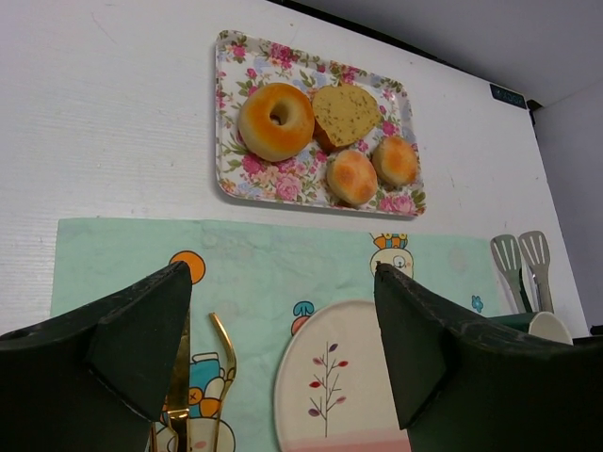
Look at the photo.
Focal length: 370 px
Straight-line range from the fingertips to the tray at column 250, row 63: 14.9 inches.
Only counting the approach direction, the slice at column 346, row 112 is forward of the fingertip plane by 13.0 inches.
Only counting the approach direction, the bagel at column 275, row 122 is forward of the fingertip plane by 11.3 inches.
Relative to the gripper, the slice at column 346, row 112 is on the right.
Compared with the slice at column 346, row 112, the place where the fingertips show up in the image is lower.
